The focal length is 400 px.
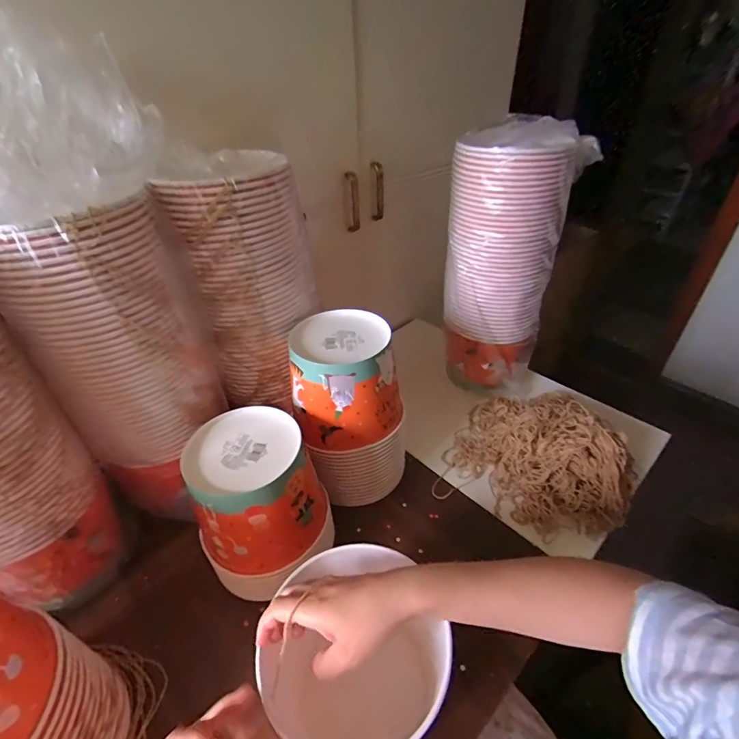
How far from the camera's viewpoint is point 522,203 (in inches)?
22.11

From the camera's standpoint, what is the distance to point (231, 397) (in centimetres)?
58.1

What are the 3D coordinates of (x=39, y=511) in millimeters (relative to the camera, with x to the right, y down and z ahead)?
(-339, 146, 414)

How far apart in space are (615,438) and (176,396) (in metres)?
0.62

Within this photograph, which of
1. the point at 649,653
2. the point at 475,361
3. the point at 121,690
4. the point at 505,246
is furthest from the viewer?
the point at 475,361

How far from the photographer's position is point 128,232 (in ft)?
1.24

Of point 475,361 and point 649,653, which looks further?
point 475,361

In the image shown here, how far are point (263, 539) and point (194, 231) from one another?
344 mm

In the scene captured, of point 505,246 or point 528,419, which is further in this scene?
point 528,419

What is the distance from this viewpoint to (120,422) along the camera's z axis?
0.47m

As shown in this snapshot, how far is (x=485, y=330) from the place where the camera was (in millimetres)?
701

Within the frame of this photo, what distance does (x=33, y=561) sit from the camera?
44.0 cm

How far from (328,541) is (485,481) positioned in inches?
10.25

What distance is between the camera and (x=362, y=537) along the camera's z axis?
563mm

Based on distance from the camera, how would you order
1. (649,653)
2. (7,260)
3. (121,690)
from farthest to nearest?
(121,690) > (7,260) > (649,653)

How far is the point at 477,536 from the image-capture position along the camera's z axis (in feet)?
1.86

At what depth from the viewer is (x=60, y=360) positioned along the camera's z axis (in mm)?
410

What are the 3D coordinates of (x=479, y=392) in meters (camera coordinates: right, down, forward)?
(0.222, 0.046, 0.811)

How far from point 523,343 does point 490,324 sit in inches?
3.08

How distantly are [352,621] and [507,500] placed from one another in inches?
14.41

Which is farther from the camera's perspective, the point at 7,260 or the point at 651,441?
the point at 651,441

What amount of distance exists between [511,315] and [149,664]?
683 millimetres

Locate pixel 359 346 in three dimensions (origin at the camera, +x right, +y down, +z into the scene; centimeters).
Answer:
(-1.3, -2.9, 50.9)
